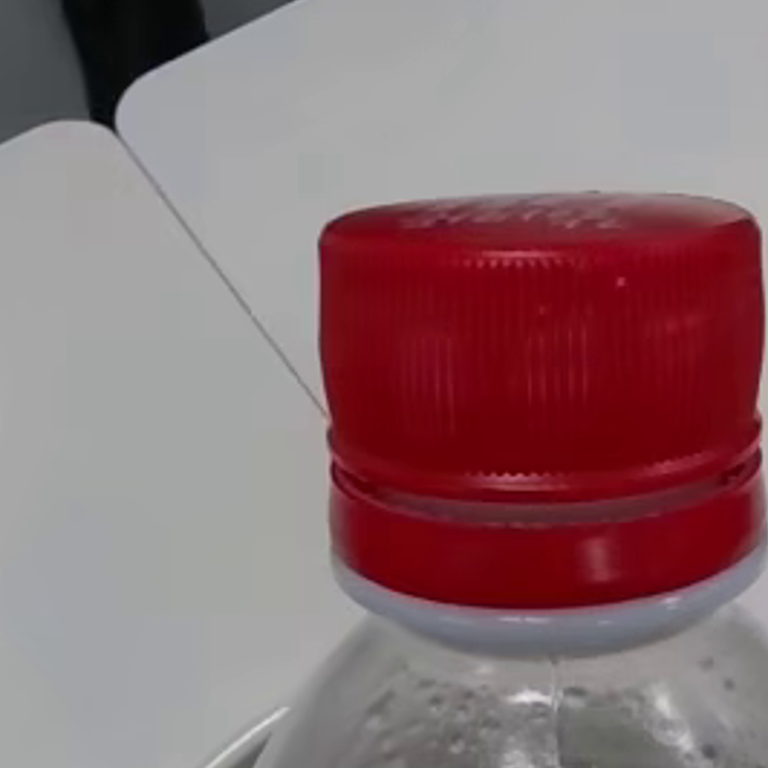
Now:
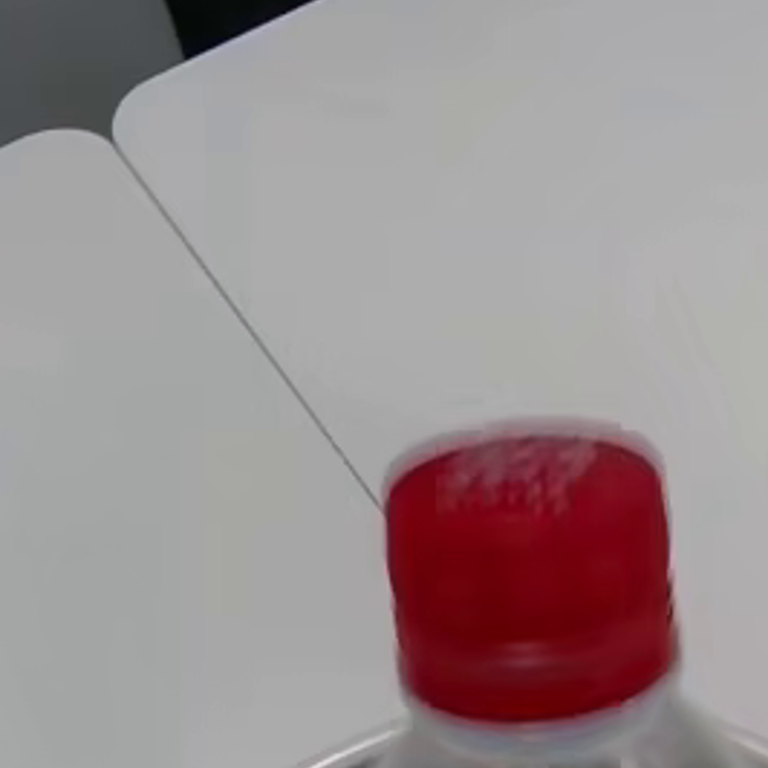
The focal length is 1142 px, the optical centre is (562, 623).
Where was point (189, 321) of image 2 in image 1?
[185, 307]
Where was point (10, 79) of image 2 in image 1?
[5, 64]
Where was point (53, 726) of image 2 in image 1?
[59, 684]
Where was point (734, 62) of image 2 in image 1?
[704, 63]
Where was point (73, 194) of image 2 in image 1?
[75, 185]
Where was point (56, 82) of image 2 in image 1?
[50, 67]
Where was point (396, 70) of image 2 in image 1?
[383, 68]
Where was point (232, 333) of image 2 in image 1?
[226, 318]
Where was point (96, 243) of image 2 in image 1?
[97, 232]
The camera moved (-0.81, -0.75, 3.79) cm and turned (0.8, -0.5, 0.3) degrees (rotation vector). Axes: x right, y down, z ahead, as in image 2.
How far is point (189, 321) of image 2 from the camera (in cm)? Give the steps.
Match in image 1: (185, 307)
Lens distortion: small
Without the rotation = (185, 307) rotated by (-0.8, 0.5, -0.3) degrees = (196, 327)
Shift in x = 196 - 189 = 7 px, too small to triangulate
Estimated depth ~ 57.1 cm
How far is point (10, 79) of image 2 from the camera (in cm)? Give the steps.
Match in image 1: (5, 64)
Lens distortion: too large to triangulate
Estimated depth ~ 131.8 cm
